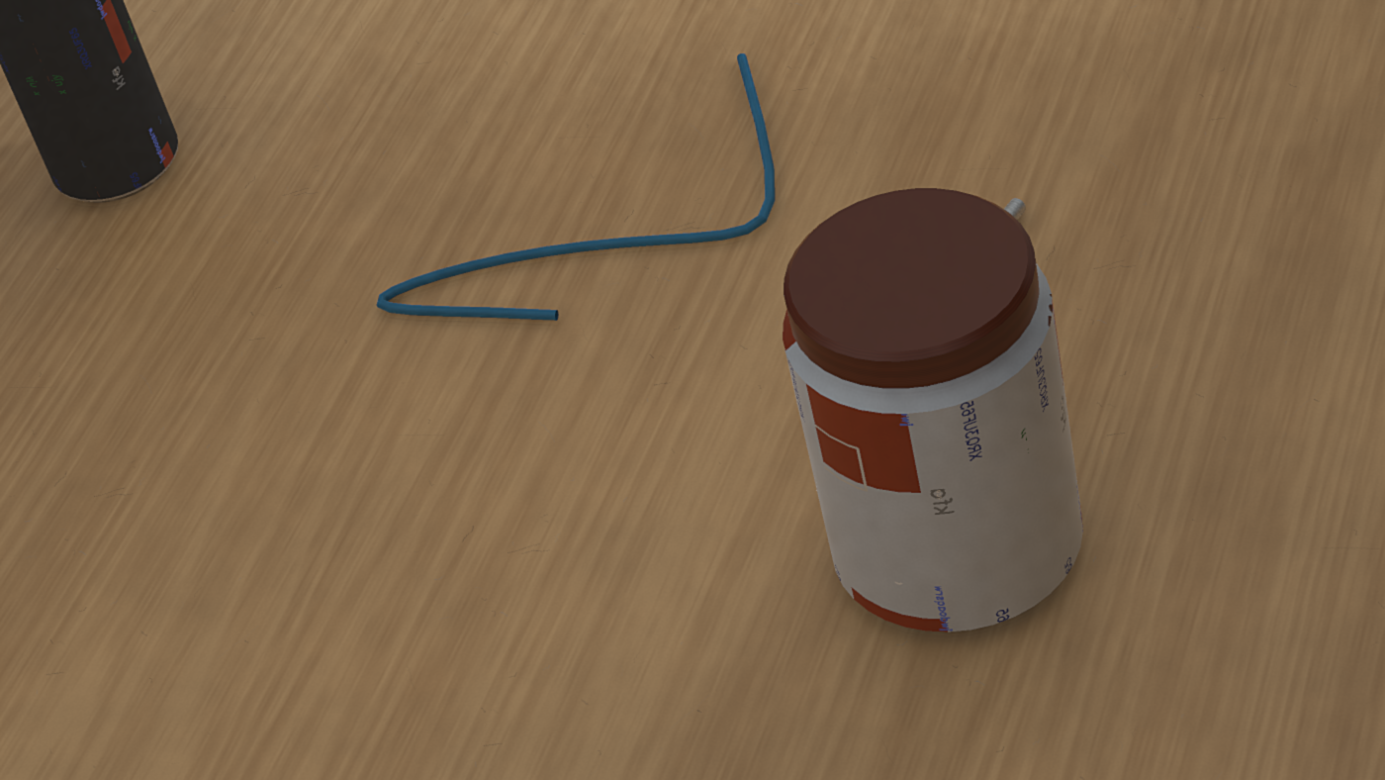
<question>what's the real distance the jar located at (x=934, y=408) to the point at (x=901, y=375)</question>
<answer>1.5 cm</answer>
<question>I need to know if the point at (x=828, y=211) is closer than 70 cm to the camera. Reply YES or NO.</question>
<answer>NO</answer>
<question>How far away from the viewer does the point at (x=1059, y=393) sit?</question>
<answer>87.2 cm</answer>
